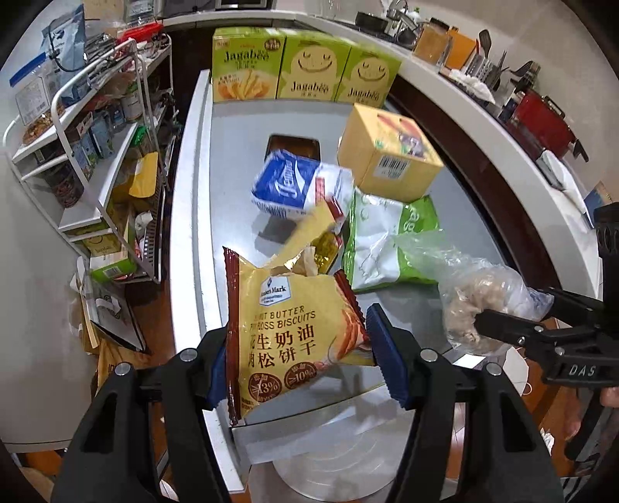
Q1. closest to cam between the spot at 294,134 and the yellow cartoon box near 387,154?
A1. The yellow cartoon box near 387,154 sits closer.

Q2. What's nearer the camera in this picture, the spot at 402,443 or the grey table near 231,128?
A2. It's the spot at 402,443.

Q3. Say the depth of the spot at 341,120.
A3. I'd estimate 12.8 inches.

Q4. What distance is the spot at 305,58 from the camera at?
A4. Somewhere near 10.6 inches.

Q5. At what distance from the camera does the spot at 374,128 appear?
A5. Around 7.2 inches.

